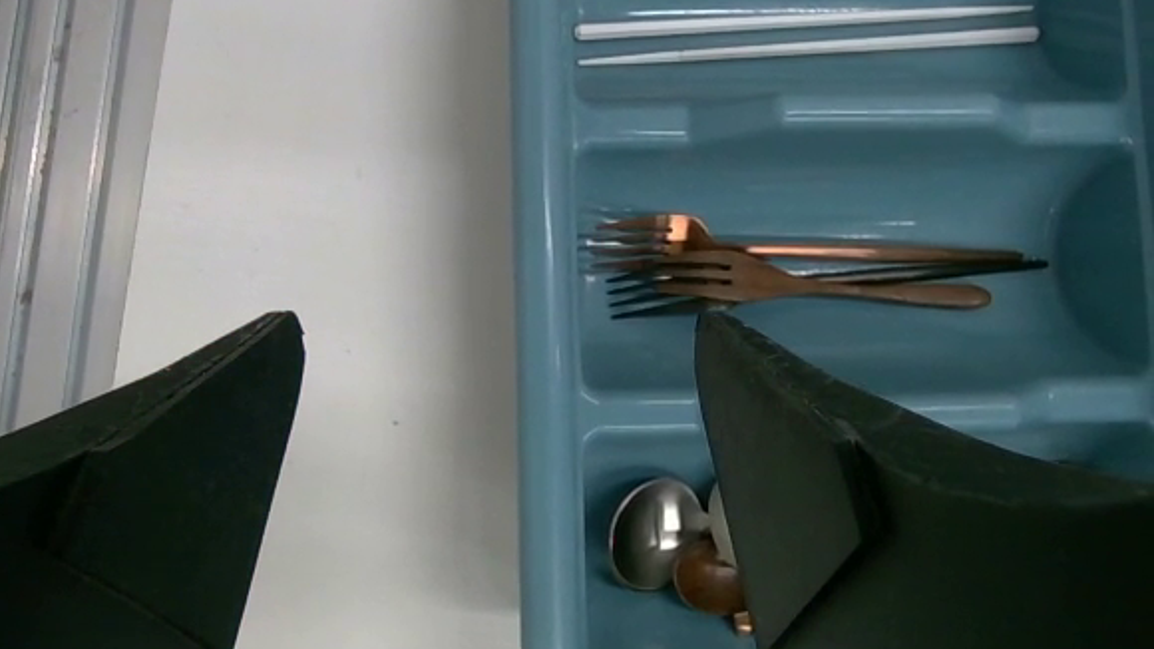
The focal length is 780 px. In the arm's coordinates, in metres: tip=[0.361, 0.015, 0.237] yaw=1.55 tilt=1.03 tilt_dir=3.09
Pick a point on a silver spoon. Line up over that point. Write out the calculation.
Silver spoon: at (661, 516)
Going straight down, the gripper lands at: (492, 344)
Gap right in the image ≈ 0.074 m
Gap up in the image ≈ -0.076 m
Image right, in the arm's axes = (cos(yaw), sin(yaw)) = (cos(1.55), sin(1.55)) = (0.021, 1.000)
Image up, in the arm's axes = (-sin(yaw), cos(yaw)) = (-1.000, 0.021)
Move = gap right · image right + gap up · image up = 0.074 · (0.021, 1.000) + (-0.076) · (-1.000, 0.021) = (0.078, 0.072) m
New position = tip + move = (0.361, 0.015) + (0.078, 0.072) = (0.439, 0.087) m
Length of the move = √(0.078² + 0.072²) = 0.106 m
Lined up before moving (within 0.02 m)? 0.106 ≥ 0.02, so no
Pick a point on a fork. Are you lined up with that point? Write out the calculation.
Fork: at (745, 277)
Going straight down, the gripper lands at: (492, 344)
Gap right in the image ≈ 0.115 m
Gap up in the image ≈ 0.028 m
Image right, in the arm's axes = (cos(yaw), sin(yaw)) = (cos(1.55), sin(1.55)) = (0.021, 1.000)
Image up, in the arm's axes = (-sin(yaw), cos(yaw)) = (-1.000, 0.021)
Move = gap right · image right + gap up · image up = 0.115 · (0.021, 1.000) + 0.028 · (-1.000, 0.021) = (-0.026, 0.116) m
New position = tip + move = (0.361, 0.015) + (-0.026, 0.116) = (0.335, 0.131) m
Length of the move = √((-0.026)² + 0.116²) = 0.119 m
Lined up (within 0.02 m)? 0.119 ≥ 0.02, so no
